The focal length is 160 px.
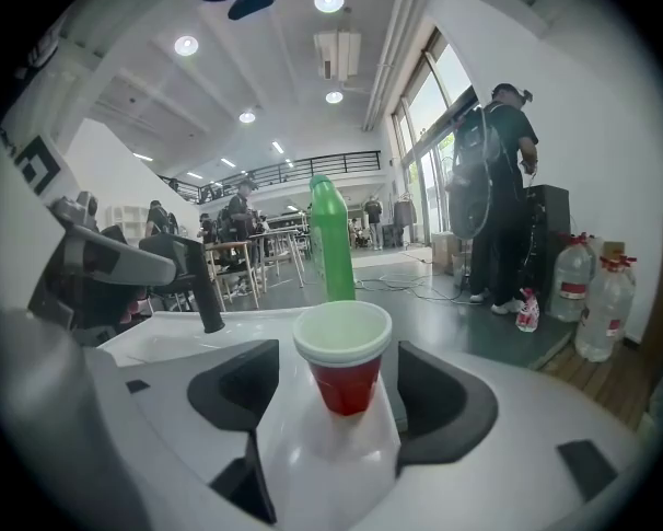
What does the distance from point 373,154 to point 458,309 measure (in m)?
5.975

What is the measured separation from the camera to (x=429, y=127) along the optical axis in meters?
2.532

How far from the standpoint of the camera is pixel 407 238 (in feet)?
15.224

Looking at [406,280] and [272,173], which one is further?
[272,173]

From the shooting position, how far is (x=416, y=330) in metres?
0.945

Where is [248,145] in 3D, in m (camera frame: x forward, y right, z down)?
(5.073, -3.183, -4.545)

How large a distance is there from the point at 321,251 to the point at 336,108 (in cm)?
662.0

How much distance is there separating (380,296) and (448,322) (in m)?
0.694

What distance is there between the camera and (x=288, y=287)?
2208 mm

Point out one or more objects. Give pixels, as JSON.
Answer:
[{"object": "cup", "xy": [341, 360]}]

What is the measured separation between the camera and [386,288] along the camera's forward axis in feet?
5.627

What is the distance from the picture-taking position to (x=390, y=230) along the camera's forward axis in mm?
4992

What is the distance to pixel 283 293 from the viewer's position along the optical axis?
1.964m

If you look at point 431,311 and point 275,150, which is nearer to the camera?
point 431,311

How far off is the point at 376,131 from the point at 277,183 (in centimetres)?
412.3

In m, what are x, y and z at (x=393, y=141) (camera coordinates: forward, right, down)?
(4.080, 1.847, -3.741)

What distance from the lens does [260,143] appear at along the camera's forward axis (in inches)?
200.81

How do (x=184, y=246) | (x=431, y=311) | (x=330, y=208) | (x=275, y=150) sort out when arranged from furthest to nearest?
(x=275, y=150) > (x=431, y=311) > (x=184, y=246) > (x=330, y=208)
